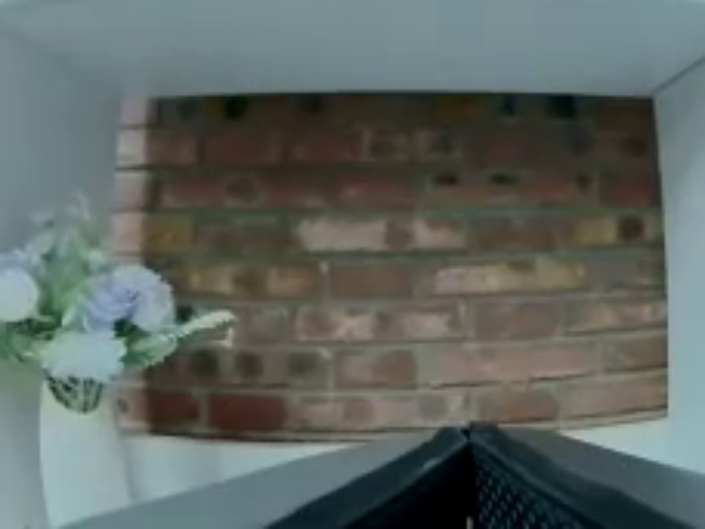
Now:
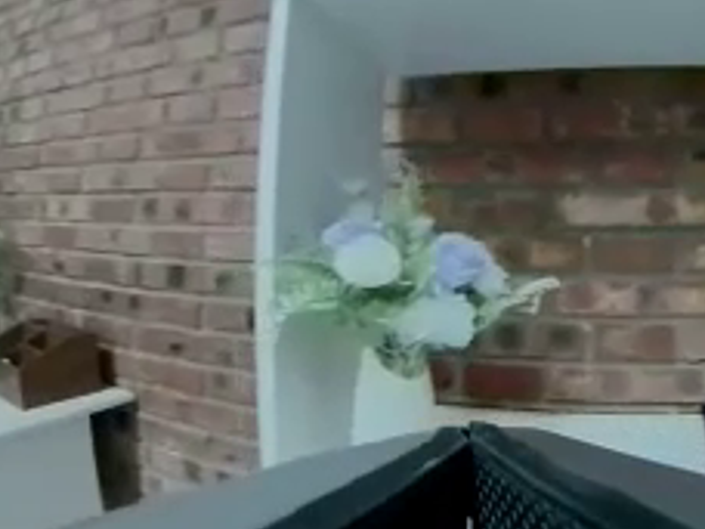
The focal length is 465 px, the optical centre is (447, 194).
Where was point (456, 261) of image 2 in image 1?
[108, 295]
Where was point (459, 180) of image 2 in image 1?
[199, 205]
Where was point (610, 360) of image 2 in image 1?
[351, 387]
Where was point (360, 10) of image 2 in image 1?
[61, 36]
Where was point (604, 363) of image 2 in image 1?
[345, 390]
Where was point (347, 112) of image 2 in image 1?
[62, 138]
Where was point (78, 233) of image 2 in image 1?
out of view
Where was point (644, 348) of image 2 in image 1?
[385, 374]
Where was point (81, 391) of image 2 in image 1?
out of view
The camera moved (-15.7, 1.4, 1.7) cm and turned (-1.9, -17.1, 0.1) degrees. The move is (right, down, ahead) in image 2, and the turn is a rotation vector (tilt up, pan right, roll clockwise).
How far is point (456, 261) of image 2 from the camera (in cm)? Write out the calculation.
Match in image 1: (108, 295)
Lens distortion: too large to triangulate
Estimated depth: about 35.5 cm
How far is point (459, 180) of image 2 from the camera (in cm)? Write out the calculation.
Match in image 1: (199, 205)
Lens distortion: too large to triangulate
Estimated depth: about 63.1 cm
